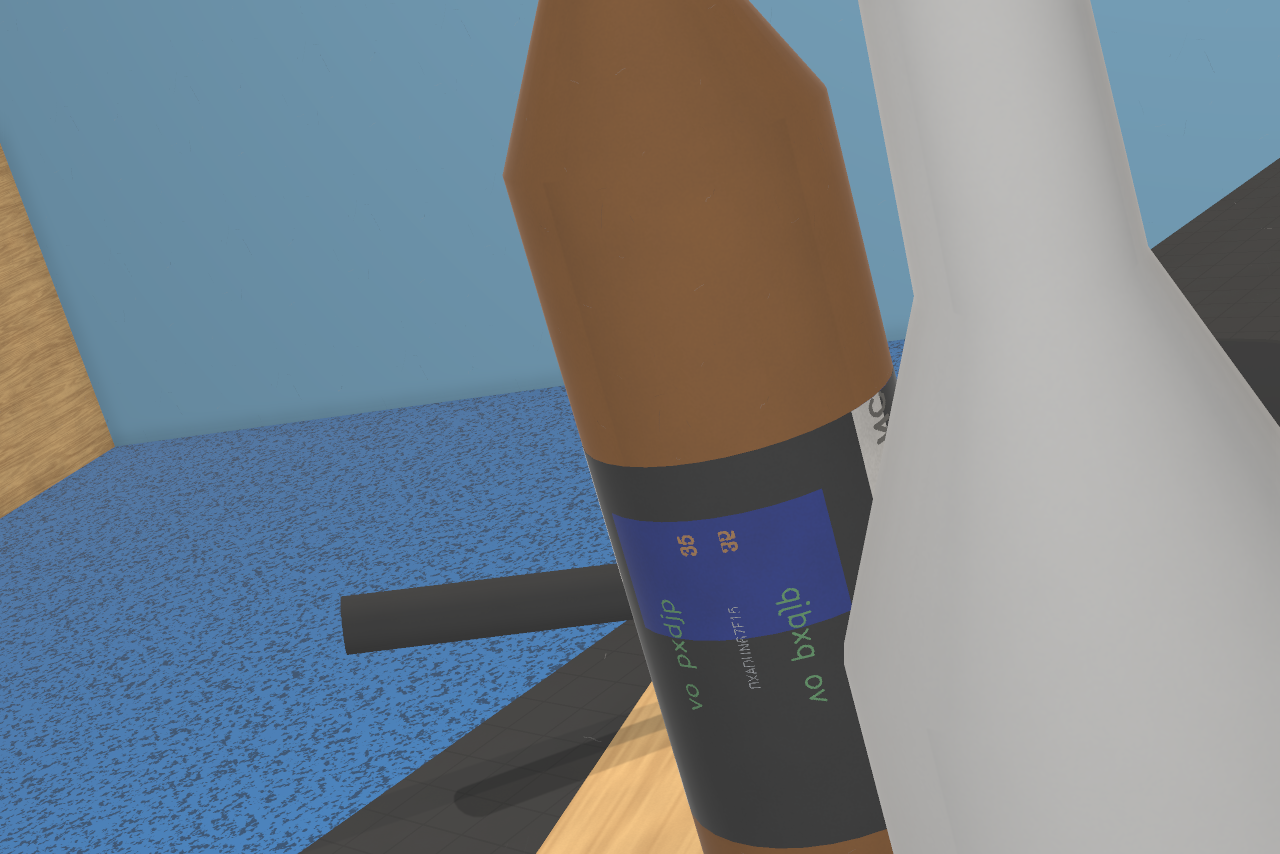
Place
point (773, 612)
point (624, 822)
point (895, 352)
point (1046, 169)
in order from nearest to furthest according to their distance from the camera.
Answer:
1. point (1046, 169)
2. point (773, 612)
3. point (624, 822)
4. point (895, 352)

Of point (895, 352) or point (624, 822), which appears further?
point (895, 352)

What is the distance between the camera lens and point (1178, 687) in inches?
9.16

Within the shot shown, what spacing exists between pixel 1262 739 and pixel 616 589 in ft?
1.502

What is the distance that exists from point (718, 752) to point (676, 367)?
113 millimetres

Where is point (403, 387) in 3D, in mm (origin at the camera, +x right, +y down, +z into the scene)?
(-472, -79, 3693)

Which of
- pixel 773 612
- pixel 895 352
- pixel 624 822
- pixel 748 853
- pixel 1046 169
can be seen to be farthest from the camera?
pixel 895 352

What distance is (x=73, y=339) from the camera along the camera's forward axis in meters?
3.979

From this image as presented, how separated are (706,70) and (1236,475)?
238 mm

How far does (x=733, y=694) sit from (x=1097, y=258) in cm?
27.4

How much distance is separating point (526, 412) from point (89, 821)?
1.361 m

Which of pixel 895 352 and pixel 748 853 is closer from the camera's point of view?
pixel 748 853

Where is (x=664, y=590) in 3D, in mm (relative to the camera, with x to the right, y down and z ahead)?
(7, 44, 492)

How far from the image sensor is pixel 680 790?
25.01 inches

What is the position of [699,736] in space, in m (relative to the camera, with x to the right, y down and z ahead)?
(0.016, 0.085, 0.508)

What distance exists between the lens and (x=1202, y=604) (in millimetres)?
234

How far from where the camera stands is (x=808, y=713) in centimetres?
49.0

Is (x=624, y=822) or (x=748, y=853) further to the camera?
(x=624, y=822)

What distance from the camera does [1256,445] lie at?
24.4cm

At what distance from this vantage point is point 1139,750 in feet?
0.767

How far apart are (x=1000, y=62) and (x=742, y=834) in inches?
12.78

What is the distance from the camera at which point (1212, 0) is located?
282.5 cm

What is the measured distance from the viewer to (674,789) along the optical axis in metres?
0.637
